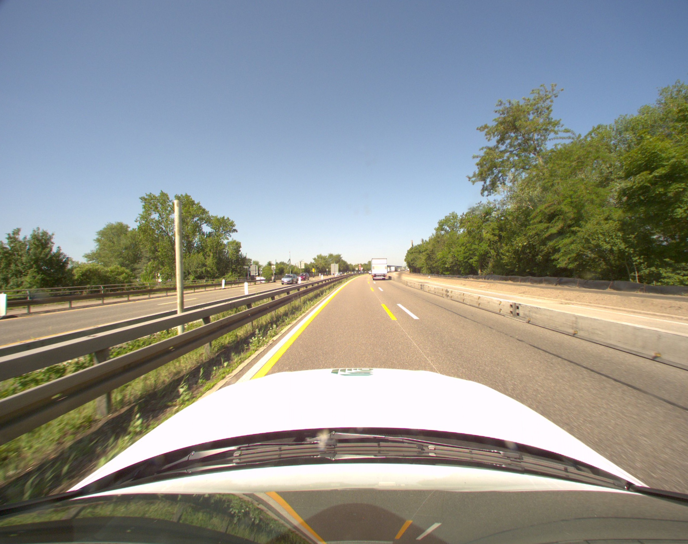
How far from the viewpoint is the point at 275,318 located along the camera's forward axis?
800cm

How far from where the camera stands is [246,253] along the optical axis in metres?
52.9

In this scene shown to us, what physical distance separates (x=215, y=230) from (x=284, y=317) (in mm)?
50280

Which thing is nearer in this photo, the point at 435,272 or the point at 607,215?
the point at 607,215

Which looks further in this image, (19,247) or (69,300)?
(19,247)

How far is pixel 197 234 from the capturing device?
1951 inches

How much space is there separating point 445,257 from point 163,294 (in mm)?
39086

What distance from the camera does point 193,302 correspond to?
18.4 metres

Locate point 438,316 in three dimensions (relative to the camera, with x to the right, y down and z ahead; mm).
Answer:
(2932, 1484, 8374)

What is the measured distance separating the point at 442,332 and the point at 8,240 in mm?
33087

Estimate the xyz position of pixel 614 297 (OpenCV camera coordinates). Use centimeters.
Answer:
(1080, 108, 1047)

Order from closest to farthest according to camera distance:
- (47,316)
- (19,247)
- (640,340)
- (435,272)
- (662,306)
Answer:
(640,340) → (662,306) → (47,316) → (19,247) → (435,272)

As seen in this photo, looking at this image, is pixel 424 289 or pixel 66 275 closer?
pixel 424 289

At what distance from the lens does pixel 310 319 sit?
819cm

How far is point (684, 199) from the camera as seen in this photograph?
38.2 feet

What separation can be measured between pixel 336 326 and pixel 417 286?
50.0 feet

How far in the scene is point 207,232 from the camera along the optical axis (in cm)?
4966

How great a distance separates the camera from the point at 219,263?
1925 inches

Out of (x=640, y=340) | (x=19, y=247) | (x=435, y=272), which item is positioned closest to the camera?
(x=640, y=340)

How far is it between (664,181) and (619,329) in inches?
508

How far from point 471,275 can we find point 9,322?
39.2 metres

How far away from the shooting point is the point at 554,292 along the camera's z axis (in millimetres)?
13297

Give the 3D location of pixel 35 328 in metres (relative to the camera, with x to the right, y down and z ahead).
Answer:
(-12.61, 2.28, 10.34)
